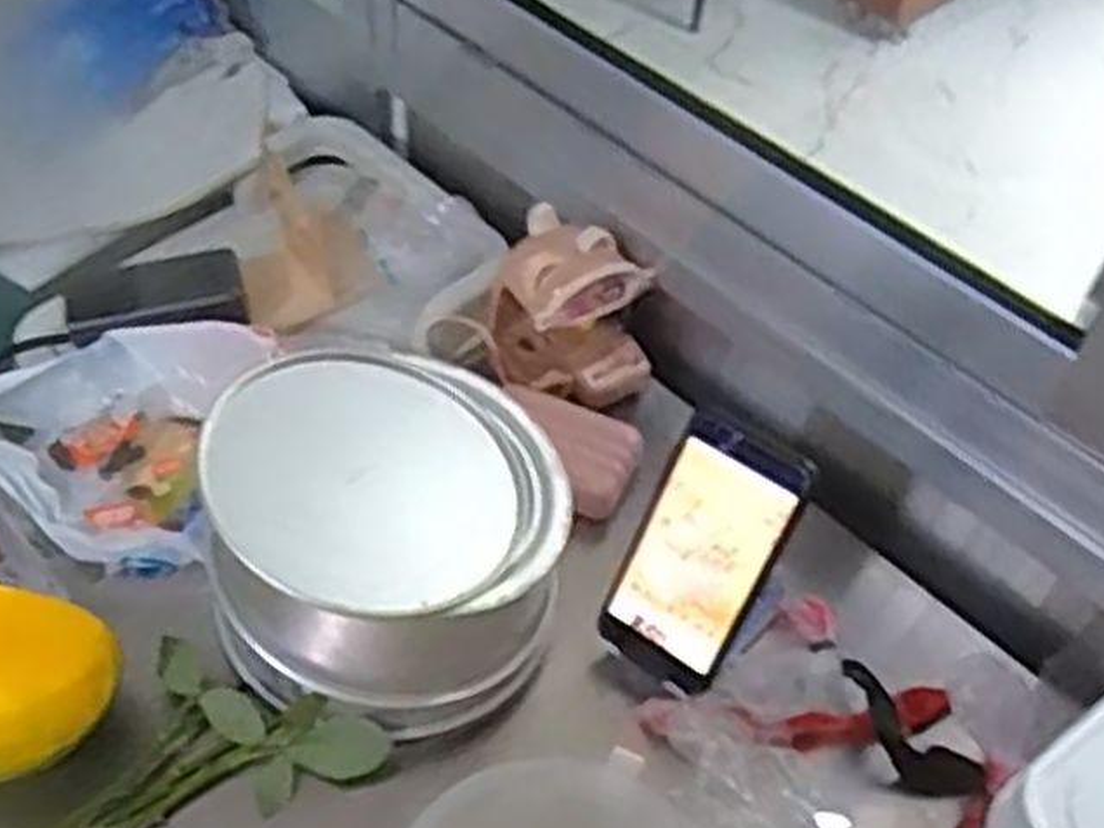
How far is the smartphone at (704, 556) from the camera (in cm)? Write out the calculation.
Edge pixels: (762, 438), (643, 673)
Physical span across the view ≈ 14.9 cm
Span in pixels = √((762 − 643)² + (673 − 438)²) = 263 px
Focal length ≈ 1260 px
Distance from the camera = focal length × physical span ÷ span in pixels = 1260 × 14.9 ÷ 263 = 71.4 cm
